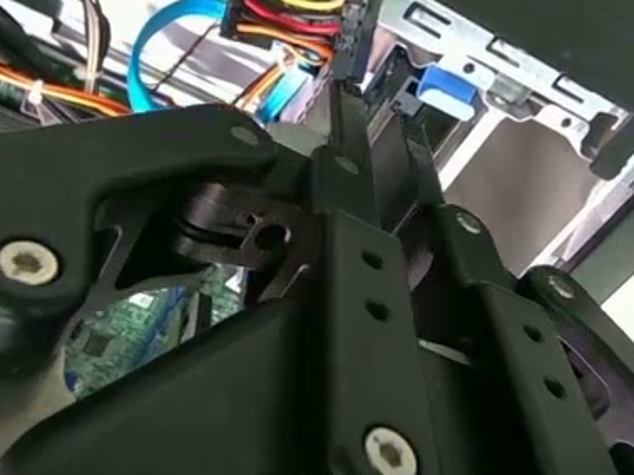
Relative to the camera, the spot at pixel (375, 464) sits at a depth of 65 mm.
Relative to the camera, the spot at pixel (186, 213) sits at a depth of 107 mm.
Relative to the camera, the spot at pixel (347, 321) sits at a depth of 80 mm.
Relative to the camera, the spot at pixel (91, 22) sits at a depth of 275 mm.
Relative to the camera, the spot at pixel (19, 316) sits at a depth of 66 mm.
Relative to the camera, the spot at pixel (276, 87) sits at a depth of 278 mm.
